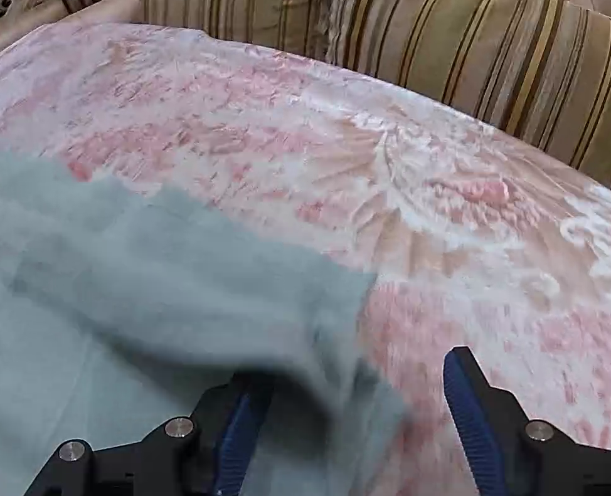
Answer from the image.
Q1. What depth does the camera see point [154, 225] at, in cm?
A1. Close to 18.8 cm.

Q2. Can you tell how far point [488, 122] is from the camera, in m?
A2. I'd say 0.408 m.

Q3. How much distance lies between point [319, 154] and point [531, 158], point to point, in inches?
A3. It's about 5.3 in.

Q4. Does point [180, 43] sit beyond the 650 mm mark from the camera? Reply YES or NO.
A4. NO

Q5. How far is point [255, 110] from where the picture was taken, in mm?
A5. 255 mm from the camera.

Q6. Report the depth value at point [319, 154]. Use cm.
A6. Approximately 22.1 cm.

